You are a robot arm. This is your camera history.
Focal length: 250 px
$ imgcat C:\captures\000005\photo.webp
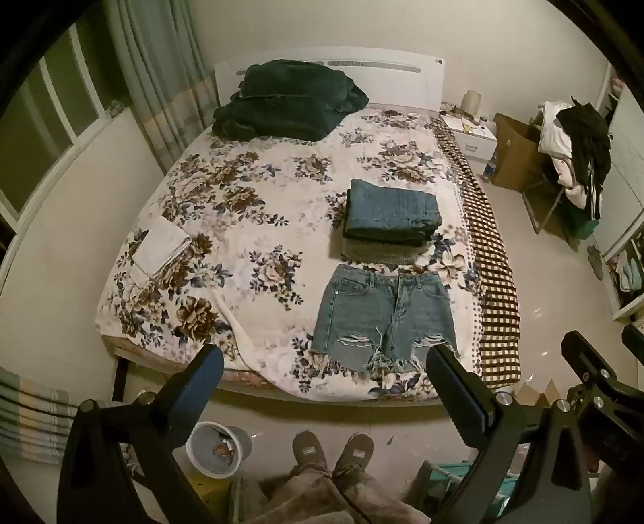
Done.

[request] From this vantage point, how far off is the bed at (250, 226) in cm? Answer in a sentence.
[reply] It's roughly 98.0 centimetres from the lens.
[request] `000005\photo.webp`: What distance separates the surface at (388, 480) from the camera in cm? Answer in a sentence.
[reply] It's roughly 83.3 centimetres from the lens.
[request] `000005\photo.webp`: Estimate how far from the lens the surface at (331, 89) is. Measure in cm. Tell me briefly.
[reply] Approximately 131.9 centimetres.
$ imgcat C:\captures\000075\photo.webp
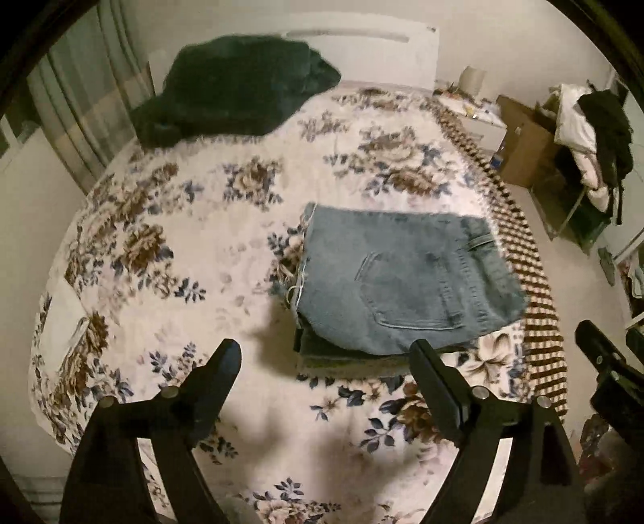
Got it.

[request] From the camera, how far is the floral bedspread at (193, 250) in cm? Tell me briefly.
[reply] Somewhere near 57.3 centimetres.
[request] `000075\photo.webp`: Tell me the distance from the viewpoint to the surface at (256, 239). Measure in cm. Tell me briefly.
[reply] Close to 58.1 centimetres.
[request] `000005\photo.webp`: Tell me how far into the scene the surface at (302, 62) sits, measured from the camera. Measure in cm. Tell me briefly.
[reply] Maybe 135.3 centimetres.
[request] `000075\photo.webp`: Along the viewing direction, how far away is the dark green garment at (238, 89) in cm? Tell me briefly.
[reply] Close to 77.1 centimetres.
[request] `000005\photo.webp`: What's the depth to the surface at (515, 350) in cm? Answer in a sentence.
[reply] The camera is 66.2 centimetres from the surface at (515, 350).
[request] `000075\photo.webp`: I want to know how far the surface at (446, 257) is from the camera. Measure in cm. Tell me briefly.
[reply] Approximately 33.9 centimetres.
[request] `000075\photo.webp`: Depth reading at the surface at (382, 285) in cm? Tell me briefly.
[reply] Approximately 32.0 centimetres.
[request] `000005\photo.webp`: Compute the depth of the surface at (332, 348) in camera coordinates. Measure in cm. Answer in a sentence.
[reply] The surface at (332, 348) sits about 74.1 centimetres away.
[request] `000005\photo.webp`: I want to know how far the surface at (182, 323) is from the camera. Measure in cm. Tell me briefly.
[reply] Close to 80.0 centimetres.
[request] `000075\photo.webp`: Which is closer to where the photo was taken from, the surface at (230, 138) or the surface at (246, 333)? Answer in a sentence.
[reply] The surface at (246, 333) is closer.
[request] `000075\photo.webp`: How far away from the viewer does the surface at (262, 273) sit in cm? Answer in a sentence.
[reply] The depth is 53.6 centimetres.
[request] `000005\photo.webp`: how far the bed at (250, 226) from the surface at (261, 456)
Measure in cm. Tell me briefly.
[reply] Best guess: 107.8 centimetres.
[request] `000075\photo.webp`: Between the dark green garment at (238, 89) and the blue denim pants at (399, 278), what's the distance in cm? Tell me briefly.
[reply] Roughly 99.4 centimetres in a straight line.
